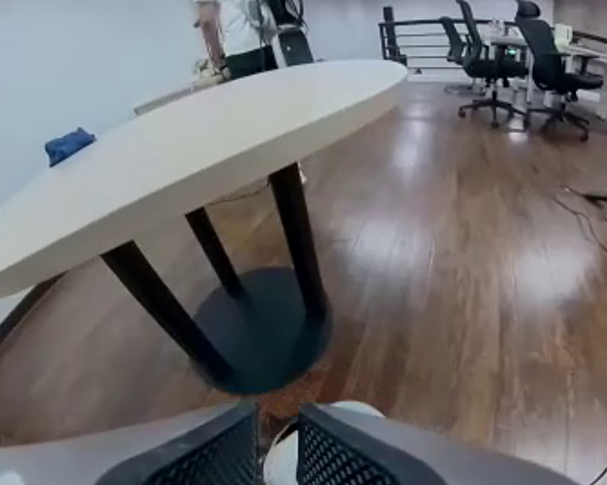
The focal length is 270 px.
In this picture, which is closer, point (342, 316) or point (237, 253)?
point (342, 316)

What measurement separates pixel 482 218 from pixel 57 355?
2092 millimetres

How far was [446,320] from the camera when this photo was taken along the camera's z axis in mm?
797

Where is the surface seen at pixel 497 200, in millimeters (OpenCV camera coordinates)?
(968, -228, 1232)

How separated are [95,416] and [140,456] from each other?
108.9 centimetres

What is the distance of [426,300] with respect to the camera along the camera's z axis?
2.861 ft

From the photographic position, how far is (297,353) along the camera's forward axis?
0.77m

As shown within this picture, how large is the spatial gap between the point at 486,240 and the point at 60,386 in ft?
6.22

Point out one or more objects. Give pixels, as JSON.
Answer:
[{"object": "white paper cup", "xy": [280, 473]}]

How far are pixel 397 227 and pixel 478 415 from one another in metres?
0.81

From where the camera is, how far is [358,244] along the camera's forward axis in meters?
1.15

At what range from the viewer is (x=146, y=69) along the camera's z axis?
1.85 meters

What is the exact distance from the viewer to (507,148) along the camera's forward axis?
1658 mm

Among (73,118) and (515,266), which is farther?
(73,118)

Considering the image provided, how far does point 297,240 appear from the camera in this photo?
2.350 feet

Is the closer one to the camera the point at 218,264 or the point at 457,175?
the point at 218,264

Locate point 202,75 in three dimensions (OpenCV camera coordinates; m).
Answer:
(-0.716, -1.245, 1.802)

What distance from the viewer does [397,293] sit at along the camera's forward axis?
91.8 cm
